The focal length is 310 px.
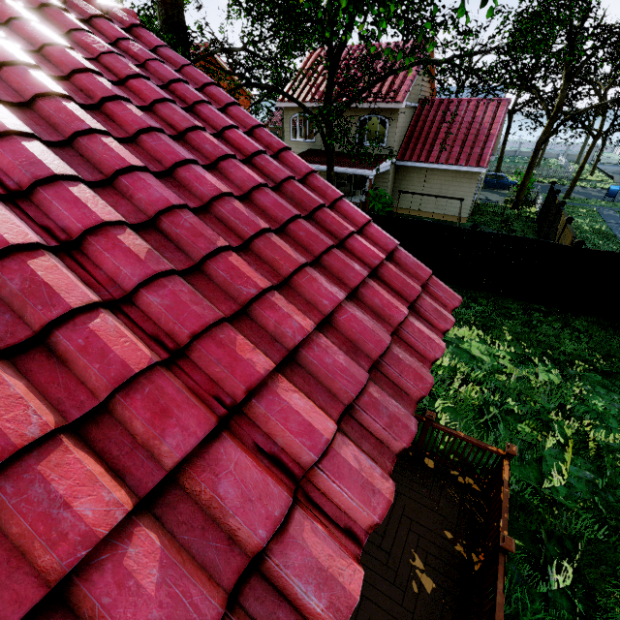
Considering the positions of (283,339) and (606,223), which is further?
(606,223)

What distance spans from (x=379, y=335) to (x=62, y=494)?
2.22m

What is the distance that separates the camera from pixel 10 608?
1.06 metres

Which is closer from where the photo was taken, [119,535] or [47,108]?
[119,535]

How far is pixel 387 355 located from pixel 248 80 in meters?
12.1

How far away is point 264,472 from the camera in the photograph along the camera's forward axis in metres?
1.65

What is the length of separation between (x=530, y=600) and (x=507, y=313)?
8476mm

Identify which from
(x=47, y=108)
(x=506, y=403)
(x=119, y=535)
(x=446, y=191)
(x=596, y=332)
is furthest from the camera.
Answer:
(x=446, y=191)

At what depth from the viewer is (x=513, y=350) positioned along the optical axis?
9.03 meters

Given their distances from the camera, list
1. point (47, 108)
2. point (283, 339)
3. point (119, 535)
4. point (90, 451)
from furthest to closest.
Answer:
1. point (47, 108)
2. point (283, 339)
3. point (90, 451)
4. point (119, 535)

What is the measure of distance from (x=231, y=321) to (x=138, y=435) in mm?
922

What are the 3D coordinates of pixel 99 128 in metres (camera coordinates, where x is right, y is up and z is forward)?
(-1.77, 1.52, 2.60)

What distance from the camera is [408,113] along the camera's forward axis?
19312 millimetres

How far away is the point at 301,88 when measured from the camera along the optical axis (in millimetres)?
20328

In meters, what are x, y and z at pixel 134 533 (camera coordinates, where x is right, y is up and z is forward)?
(-0.72, -0.92, 1.28)

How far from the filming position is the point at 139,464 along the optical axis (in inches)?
57.9

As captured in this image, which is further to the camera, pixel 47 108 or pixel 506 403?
pixel 506 403

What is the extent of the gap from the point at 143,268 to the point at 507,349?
9.93 m

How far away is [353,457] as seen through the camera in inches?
75.7

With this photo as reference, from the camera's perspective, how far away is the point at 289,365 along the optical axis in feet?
7.32

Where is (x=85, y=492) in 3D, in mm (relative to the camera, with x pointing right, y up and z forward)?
(-912, -743, 1261)

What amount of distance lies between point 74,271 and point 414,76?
2190cm

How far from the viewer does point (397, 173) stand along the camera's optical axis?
2039 cm
